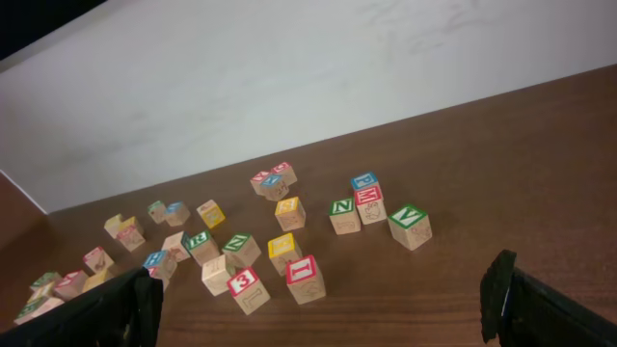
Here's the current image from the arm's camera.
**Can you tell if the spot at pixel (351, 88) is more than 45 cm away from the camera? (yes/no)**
yes

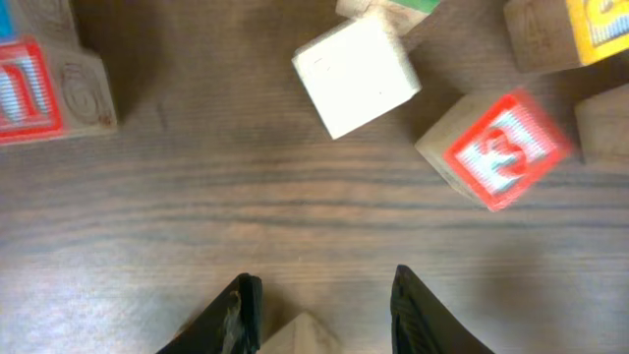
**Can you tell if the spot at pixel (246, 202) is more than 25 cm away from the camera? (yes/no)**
no

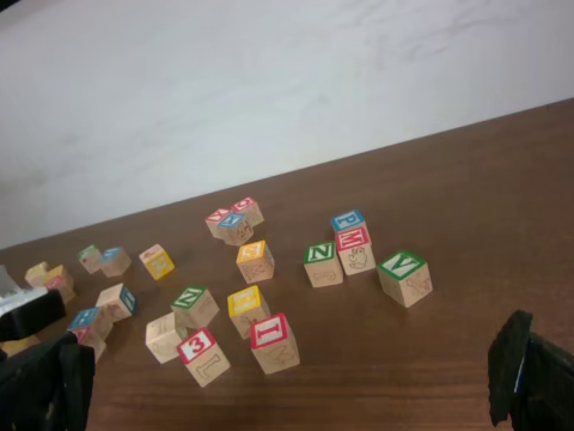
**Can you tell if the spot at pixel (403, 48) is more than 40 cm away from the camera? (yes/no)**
yes

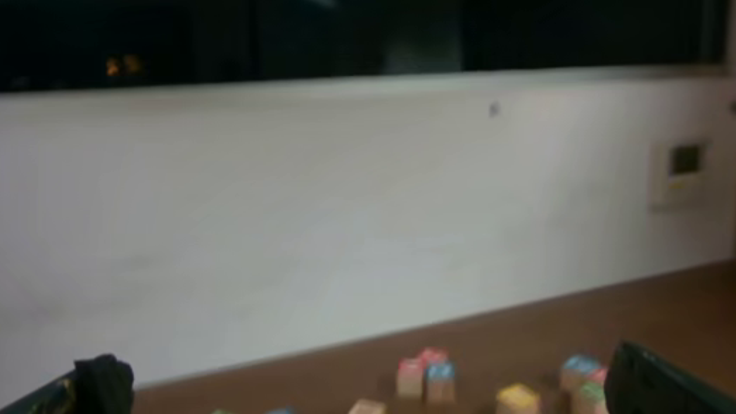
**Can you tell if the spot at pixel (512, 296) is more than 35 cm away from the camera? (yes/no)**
yes

